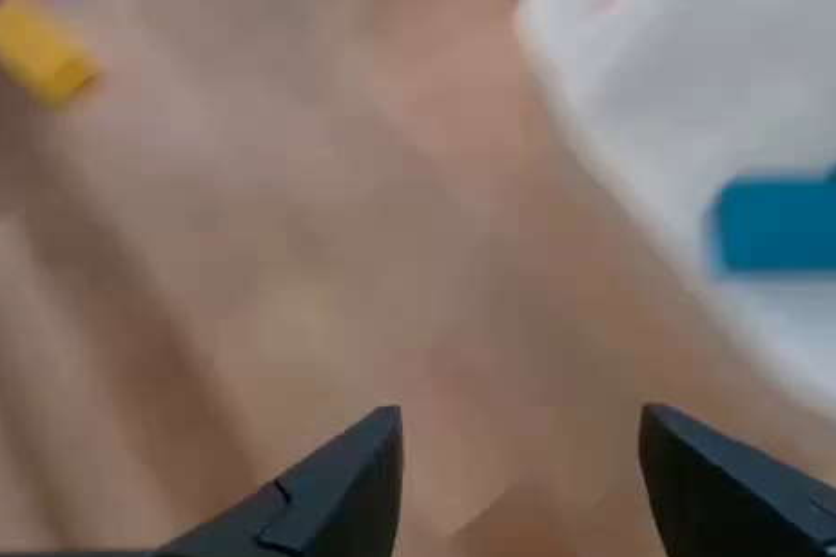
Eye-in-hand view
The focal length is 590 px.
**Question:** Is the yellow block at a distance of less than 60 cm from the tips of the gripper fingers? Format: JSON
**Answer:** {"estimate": true}

